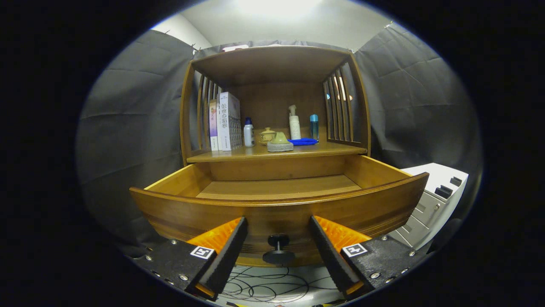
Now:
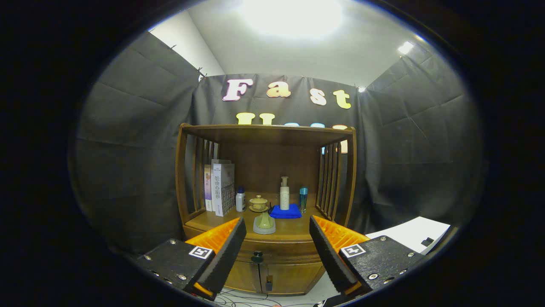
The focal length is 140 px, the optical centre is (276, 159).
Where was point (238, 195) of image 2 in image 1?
[246, 127]
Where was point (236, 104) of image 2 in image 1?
hidden
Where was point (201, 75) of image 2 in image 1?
[194, 49]
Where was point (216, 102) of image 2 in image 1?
hidden
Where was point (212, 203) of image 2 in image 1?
[218, 139]
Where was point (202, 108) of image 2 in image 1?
hidden
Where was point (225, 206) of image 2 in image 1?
[233, 139]
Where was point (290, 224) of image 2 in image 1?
[306, 147]
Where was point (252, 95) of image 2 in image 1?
hidden
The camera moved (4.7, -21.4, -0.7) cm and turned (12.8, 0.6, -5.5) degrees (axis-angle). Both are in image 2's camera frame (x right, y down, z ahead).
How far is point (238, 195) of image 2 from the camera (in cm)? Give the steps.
In image 1: (246, 127)
Lens distortion: too large to triangulate
Depth by eye: about 57.3 cm
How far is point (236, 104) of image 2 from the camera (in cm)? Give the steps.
In image 1: hidden, so can't triangulate
Depth by eye: about 124.0 cm
